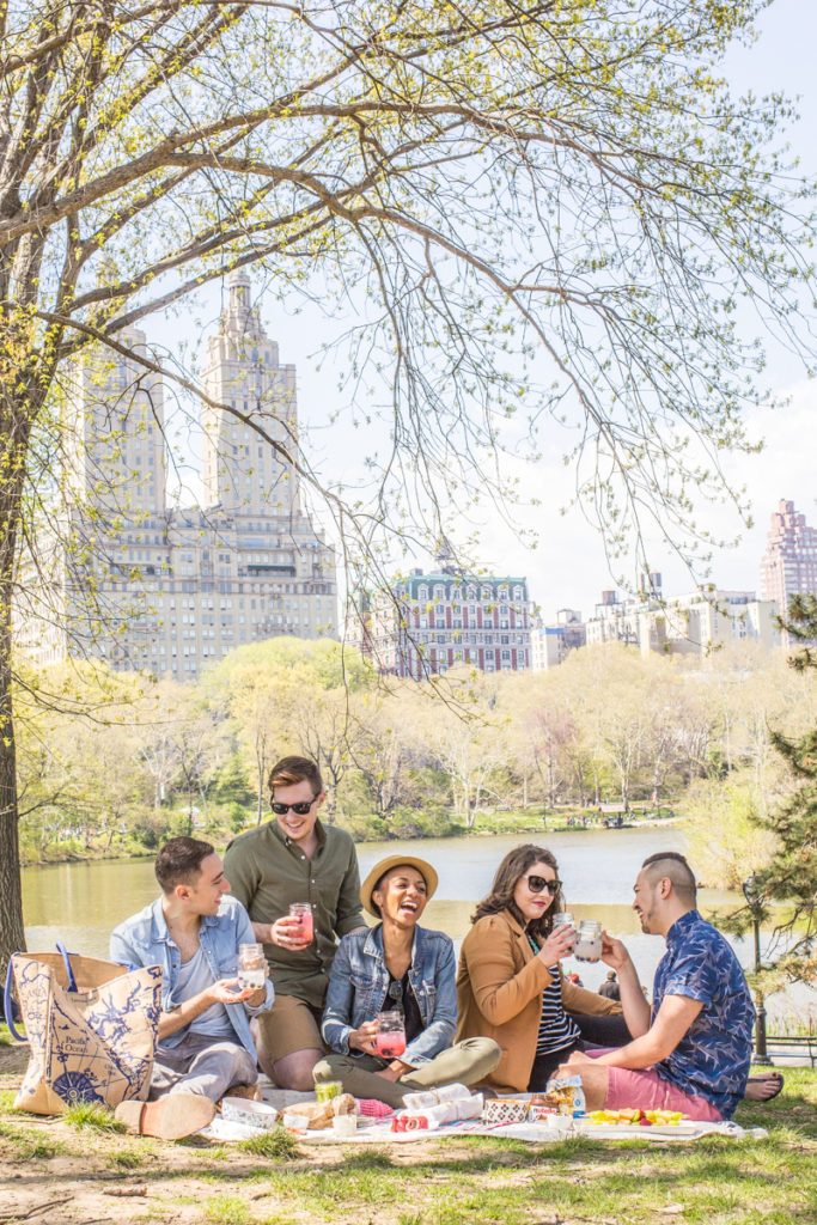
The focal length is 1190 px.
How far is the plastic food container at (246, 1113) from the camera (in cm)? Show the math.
Edges: (220, 1104), (277, 1121)
Real span ≈ 18.3 cm
Apparent span = √((277 - 220)² + (1121 - 1104)²) = 59 px
Distance from the camera = focal length × real span / apparent span = 1190 × 18.3 / 59 = 369.1 cm
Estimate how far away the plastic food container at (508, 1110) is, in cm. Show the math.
Edges: (482, 1112), (529, 1113)
Real span ≈ 14.9 cm
Apparent span = √((529 - 482)² + (1113 - 1112)²) = 47 px
Distance from the camera = focal length × real span / apparent span = 1190 × 14.9 / 47 = 377.3 cm
